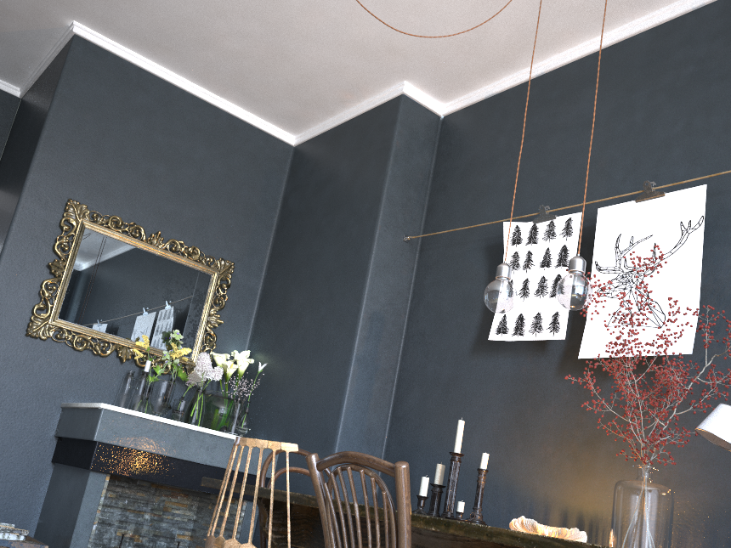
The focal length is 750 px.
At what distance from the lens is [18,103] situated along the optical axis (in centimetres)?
508

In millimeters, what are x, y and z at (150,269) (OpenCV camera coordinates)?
(-1224, -24, 4277)

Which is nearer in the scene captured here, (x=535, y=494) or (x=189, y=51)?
(x=535, y=494)

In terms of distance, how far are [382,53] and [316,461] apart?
2803mm

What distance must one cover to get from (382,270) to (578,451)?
1.45 meters

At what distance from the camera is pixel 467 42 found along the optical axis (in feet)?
12.3

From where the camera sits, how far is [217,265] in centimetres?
454

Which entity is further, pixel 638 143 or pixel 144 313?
pixel 144 313

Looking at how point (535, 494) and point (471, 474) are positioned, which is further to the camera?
point (471, 474)

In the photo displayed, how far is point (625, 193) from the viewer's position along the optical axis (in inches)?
124

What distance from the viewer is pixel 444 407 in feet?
11.7

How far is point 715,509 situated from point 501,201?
1771 mm

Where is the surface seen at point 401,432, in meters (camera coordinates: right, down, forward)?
(0.18, 0.79, 3.72)

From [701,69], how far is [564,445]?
5.25ft

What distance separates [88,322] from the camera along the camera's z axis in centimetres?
401

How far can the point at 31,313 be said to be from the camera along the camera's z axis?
386 centimetres

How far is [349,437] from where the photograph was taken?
12.0ft

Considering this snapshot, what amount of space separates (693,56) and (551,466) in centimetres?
176

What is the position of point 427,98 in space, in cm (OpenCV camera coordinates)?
(35, -98, 427)

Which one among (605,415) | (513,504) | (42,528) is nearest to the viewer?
(605,415)

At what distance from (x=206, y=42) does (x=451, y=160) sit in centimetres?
149

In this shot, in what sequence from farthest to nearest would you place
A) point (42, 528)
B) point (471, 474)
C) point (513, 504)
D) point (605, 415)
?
point (42, 528)
point (471, 474)
point (513, 504)
point (605, 415)

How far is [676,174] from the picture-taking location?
299 cm
